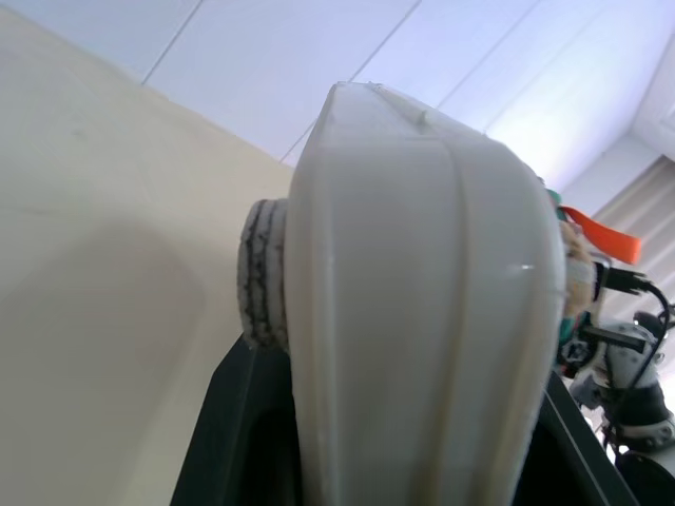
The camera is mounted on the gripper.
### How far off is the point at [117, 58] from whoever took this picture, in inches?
about 20.1 in

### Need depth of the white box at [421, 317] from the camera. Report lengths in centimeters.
about 6.0 cm

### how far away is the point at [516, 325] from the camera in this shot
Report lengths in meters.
about 0.060 m

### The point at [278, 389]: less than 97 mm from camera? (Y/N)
Y

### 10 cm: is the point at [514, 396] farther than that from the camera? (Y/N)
N

